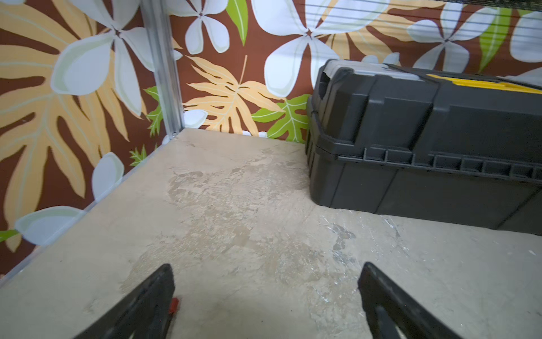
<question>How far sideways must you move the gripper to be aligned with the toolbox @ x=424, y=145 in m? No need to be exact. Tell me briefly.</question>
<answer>Roughly 0.18 m right.</answer>
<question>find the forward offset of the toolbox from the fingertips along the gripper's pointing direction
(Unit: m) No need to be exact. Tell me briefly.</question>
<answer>Approx. 0.15 m.</answer>
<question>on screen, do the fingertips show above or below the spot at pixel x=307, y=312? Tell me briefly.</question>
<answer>In the picture, the fingertips are above the spot at pixel x=307, y=312.</answer>
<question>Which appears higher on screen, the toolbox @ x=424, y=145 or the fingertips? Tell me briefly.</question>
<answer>The toolbox @ x=424, y=145 is higher in the 2D image.</answer>
